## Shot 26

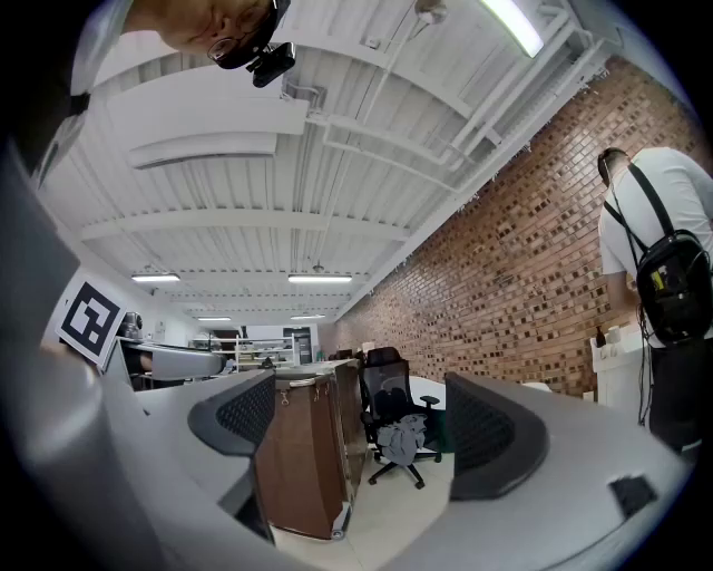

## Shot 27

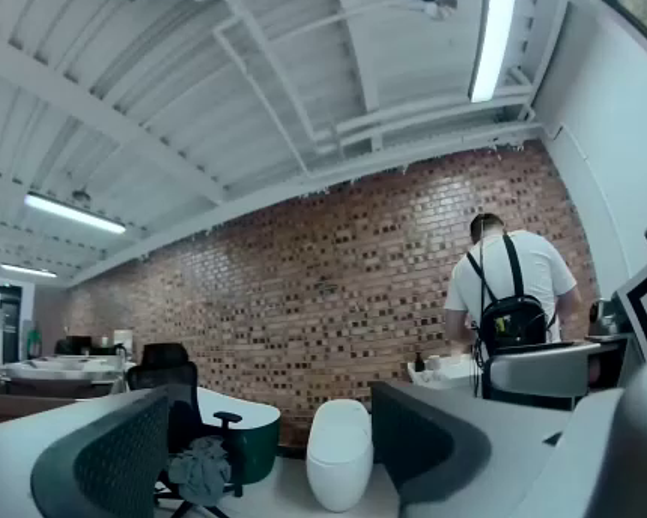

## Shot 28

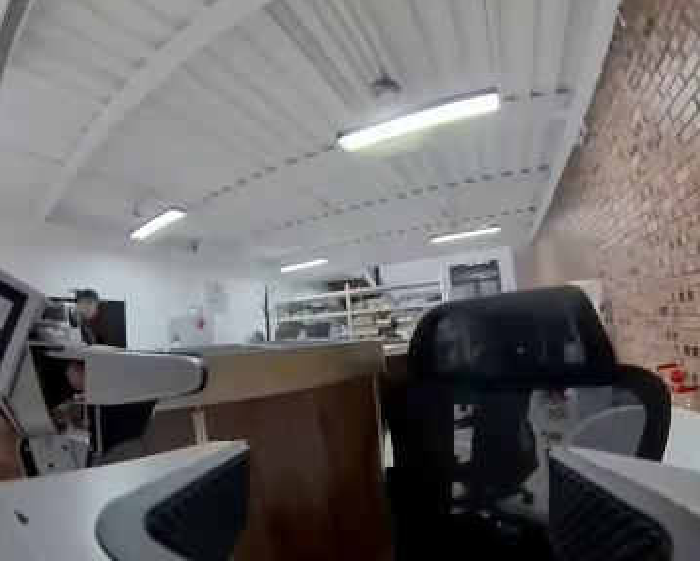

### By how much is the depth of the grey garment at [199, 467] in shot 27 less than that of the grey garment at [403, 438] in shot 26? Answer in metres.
0.18 m

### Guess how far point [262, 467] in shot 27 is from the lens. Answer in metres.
1.27 m

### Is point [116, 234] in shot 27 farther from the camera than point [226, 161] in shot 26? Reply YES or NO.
YES

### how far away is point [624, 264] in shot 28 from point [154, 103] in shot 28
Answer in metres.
3.57 m

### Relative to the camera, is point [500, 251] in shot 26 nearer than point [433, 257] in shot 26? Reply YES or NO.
YES

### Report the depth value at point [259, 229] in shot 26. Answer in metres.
2.16 m

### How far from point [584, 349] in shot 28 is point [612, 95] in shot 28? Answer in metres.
1.77 m

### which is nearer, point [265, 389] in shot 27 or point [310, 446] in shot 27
point [310, 446] in shot 27

